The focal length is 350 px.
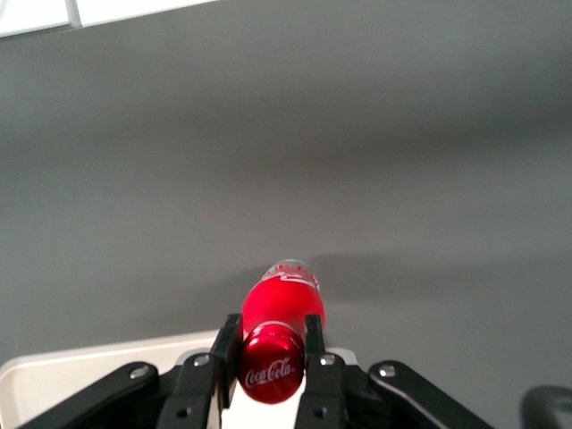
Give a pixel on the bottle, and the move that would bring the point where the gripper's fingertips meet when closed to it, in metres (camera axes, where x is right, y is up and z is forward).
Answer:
[280, 309], offset (0.005, 0.007, 0.013)

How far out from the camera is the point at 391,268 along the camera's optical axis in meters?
0.365

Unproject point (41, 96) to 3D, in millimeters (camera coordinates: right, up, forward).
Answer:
(-274, 131, 377)

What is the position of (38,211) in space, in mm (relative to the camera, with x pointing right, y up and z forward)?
(-281, 4, 381)

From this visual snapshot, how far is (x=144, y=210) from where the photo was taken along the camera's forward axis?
14.78 inches

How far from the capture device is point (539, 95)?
13.79 inches

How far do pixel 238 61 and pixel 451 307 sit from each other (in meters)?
0.346

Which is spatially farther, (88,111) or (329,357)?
(88,111)

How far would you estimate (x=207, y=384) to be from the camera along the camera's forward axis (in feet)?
0.332

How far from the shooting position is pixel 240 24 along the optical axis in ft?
1.194

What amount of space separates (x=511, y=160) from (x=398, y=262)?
158mm

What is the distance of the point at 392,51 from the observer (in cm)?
35.7

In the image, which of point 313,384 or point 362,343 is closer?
point 313,384

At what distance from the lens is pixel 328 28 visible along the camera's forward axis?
14.15 inches

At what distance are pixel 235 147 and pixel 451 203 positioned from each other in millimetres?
236

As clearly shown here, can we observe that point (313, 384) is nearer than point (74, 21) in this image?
Yes

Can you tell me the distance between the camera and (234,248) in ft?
1.219

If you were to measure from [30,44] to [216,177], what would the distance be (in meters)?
0.253
